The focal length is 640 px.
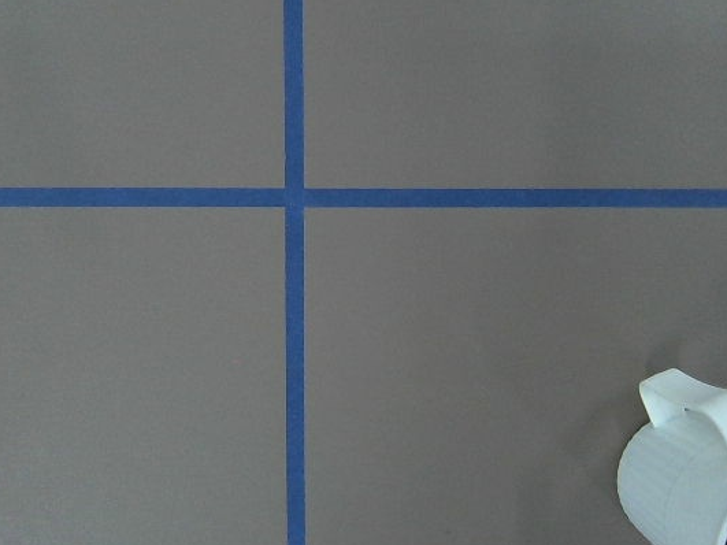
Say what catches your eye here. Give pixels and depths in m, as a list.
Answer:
- cup [700, 488]: 0.279 m

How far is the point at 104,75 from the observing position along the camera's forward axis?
1.079 feet

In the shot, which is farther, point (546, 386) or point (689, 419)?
point (546, 386)

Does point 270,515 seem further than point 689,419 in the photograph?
Yes

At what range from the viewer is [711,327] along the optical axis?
0.352m

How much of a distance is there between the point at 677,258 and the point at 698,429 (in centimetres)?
9.8

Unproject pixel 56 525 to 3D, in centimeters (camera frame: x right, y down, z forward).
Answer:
(-16.7, 13.8, 33.6)

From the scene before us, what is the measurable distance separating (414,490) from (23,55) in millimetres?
309

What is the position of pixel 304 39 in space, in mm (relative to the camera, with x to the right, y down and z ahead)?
(-31, -121, 334)

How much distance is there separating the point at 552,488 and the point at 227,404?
0.601 feet

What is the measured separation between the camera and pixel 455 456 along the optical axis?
1.138 ft

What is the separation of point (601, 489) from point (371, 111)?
240 mm

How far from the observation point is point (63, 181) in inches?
12.98

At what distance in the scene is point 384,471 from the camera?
0.345 m

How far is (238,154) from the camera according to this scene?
334mm

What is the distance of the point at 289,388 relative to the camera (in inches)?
13.40

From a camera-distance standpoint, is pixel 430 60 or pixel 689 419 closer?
pixel 689 419

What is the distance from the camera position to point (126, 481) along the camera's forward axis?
0.337 meters
